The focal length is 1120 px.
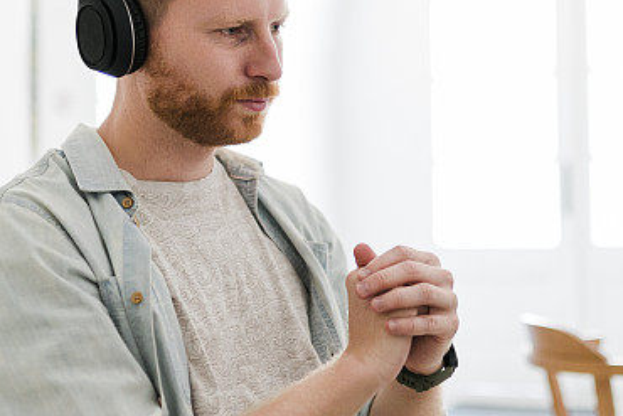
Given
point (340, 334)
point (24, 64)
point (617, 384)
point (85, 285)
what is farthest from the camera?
point (617, 384)

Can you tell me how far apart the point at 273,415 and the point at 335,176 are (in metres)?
5.34

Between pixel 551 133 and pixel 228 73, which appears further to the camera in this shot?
pixel 551 133

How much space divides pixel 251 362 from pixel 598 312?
188 inches

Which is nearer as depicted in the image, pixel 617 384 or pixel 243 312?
pixel 243 312

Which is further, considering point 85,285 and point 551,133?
point 551,133

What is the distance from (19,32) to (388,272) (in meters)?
3.57

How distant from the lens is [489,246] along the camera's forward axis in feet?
19.9

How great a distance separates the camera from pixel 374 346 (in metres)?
1.08

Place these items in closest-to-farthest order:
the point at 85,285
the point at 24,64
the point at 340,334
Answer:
the point at 85,285
the point at 340,334
the point at 24,64

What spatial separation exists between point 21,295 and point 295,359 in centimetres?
39

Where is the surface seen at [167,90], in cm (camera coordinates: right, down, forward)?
(-17, -14, 131)

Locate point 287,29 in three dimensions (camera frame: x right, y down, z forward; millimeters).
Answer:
(-120, -885, 5556)

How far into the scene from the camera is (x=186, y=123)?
1329 mm

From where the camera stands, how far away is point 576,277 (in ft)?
19.2

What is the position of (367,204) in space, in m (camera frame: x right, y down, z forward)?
(0.32, -0.02, 6.41)

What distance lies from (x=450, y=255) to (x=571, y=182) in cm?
79

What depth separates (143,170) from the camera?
1369mm

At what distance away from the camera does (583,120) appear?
5800mm

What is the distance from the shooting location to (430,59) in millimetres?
6216

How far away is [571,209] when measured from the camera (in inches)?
230

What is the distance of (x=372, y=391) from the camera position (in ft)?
3.55

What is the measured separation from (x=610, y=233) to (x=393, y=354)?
4.93 meters
